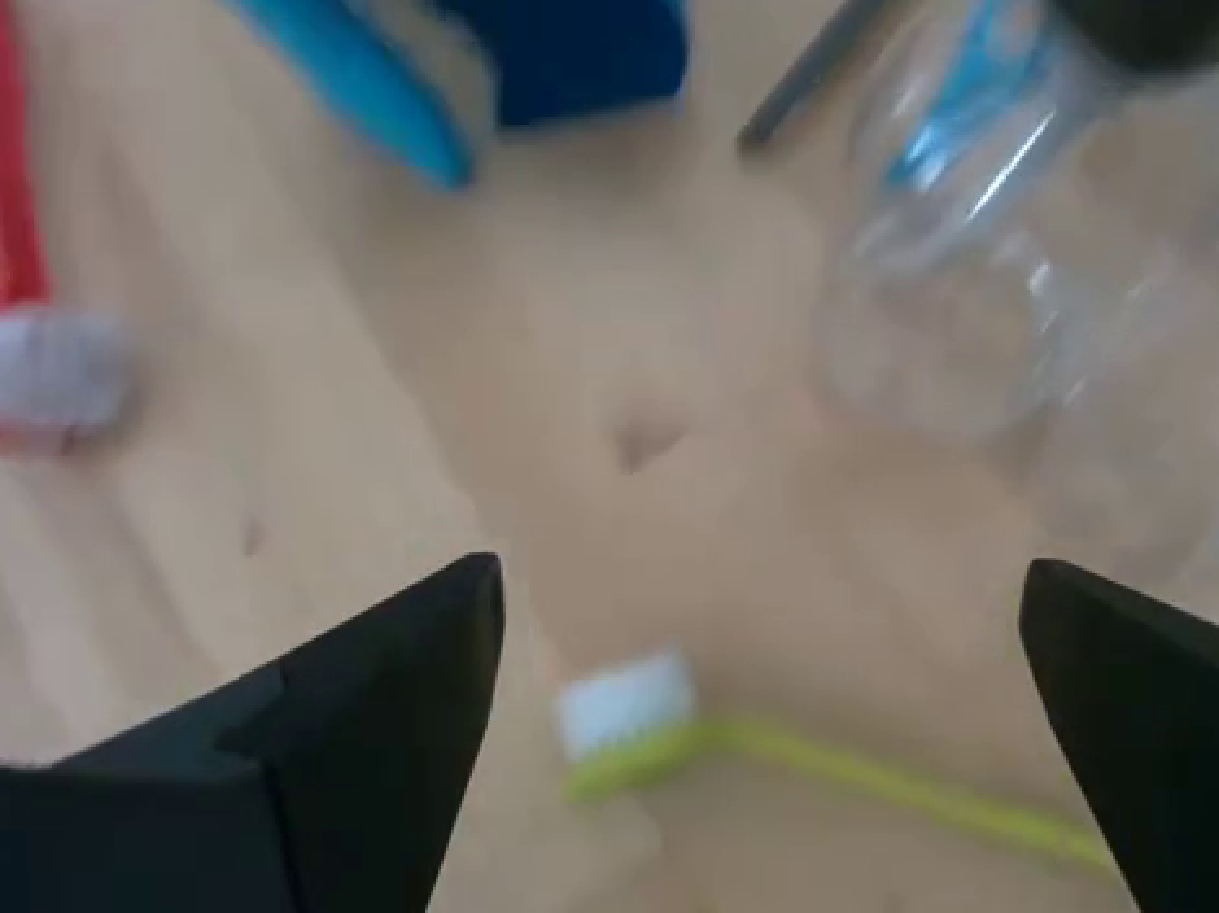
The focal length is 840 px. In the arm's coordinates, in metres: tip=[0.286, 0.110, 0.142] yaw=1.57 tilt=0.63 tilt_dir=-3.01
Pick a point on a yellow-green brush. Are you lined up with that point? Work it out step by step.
Yellow-green brush: at (774, 743)
Spot straight below the gripper: (778, 652)
Offset right in the image ≈ -0.002 m
Offset up in the image ≈ -0.026 m
Image right, in the arm's axes = (cos(yaw), sin(yaw)) = (cos(1.57), sin(1.57)) = (0.001, 1.000)
Image up, in the arm's axes = (-sin(yaw), cos(yaw)) = (-1.000, 0.001)
Move = offset right × image right + offset up × image up = -0.002 × (0.001, 1.000) + (-0.026) × (-1.000, 0.001) = (0.026, -0.002) m
Goal = tip + move = (0.286, 0.110) + (0.026, -0.002) = (0.312, 0.108) m
Length of the move = √(0.026² + (-0.002)²) = 0.026 m
Lined up (within 0.02 m)? 0.026 ≥ 0.02, so no
